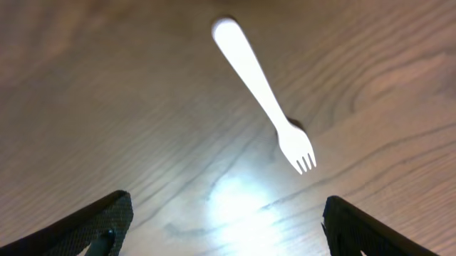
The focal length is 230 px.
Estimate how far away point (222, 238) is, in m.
0.24
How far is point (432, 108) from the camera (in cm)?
21.7
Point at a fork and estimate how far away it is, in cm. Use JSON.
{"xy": [229, 36], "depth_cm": 18.6}
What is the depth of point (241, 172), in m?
0.22
